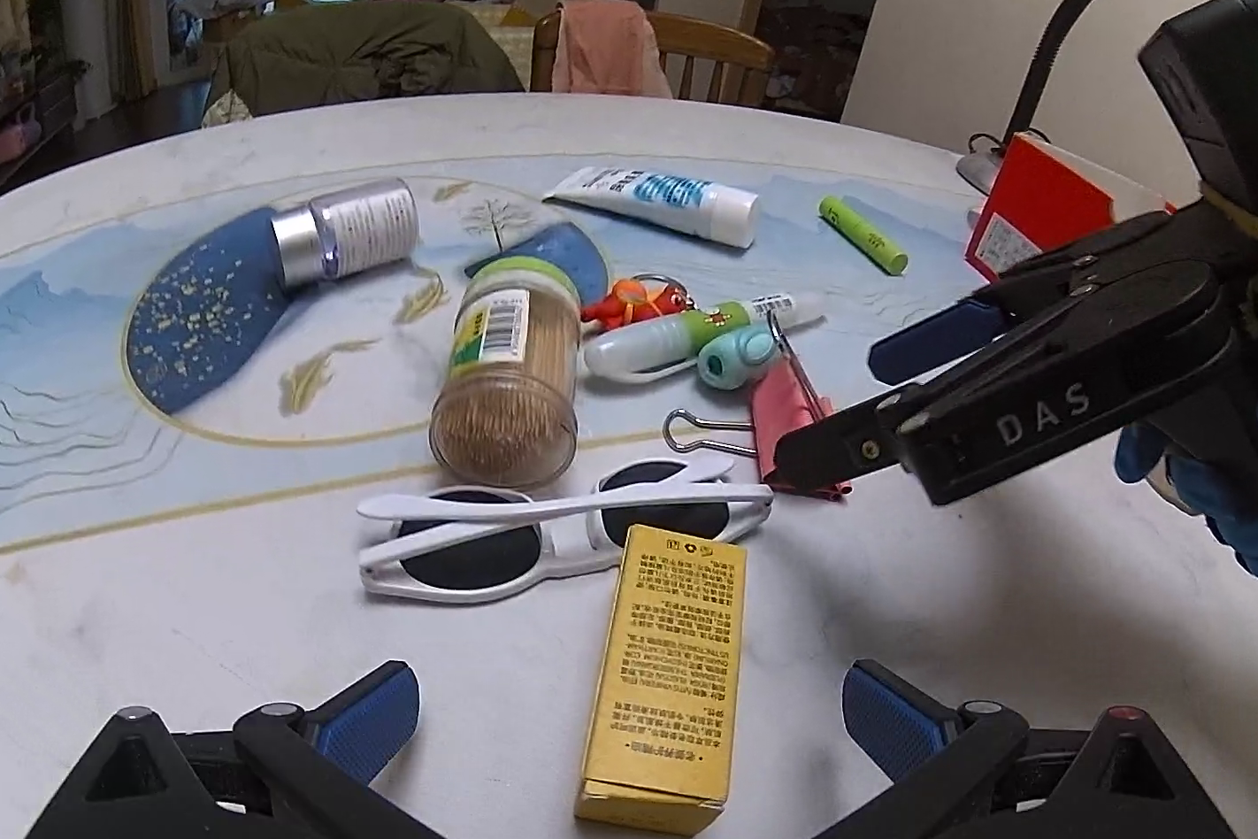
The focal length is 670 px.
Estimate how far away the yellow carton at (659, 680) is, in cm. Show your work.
Actual size ≈ 3.1 cm
Opposite edges: (601, 670), (735, 694)
Size in the image = √((735 - 601)² + (694 - 670)²) = 136 px
Distance = focal length × actual size / size in the image = 670 × 3.1 / 136 = 15.3 cm
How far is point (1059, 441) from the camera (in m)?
0.117
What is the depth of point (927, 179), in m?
0.577
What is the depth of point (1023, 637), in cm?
20.9
